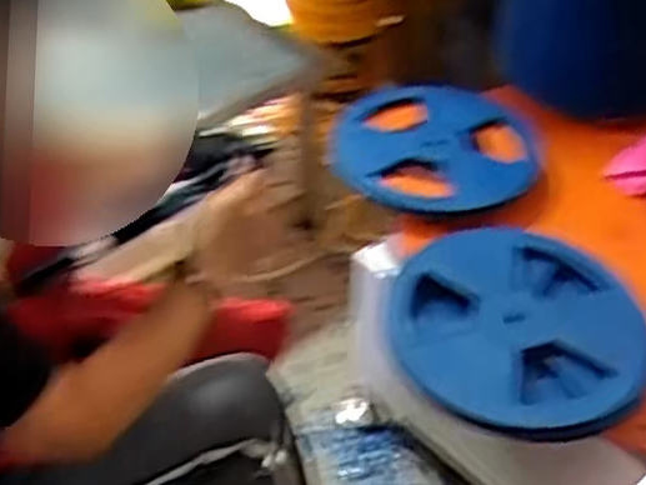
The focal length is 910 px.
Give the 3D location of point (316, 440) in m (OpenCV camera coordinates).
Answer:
(-0.010, 0.332, 1.522)

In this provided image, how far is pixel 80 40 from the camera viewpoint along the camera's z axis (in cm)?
138.4

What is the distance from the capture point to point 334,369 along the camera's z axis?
1602 millimetres

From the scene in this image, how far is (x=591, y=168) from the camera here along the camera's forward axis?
132.3 centimetres

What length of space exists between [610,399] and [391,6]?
1.104 m

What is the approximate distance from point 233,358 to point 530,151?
0.541 meters

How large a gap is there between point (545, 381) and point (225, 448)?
39.3cm

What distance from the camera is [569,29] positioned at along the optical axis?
4.705ft

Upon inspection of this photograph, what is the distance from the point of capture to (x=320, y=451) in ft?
4.967

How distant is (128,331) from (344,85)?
1094 mm

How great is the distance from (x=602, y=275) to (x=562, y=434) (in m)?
0.232

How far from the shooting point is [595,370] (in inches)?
39.89

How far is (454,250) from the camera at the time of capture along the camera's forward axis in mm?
1127

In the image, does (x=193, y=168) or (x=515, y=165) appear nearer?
(x=193, y=168)

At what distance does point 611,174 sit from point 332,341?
588mm

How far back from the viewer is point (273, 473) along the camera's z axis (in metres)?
1.121

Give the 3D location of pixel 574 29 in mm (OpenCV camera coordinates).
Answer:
(400, -339, 1437)

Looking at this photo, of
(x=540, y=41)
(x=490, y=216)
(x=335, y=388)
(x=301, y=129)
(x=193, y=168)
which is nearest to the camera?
(x=193, y=168)

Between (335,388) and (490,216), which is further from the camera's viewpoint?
(335,388)

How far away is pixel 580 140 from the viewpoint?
4.480ft

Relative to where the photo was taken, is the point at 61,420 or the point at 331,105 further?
the point at 331,105

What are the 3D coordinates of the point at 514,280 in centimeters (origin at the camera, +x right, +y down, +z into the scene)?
(23.2, 4.6, 109.7)

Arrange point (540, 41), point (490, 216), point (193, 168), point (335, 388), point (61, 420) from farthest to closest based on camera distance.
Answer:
point (335, 388) > point (540, 41) > point (490, 216) > point (193, 168) > point (61, 420)
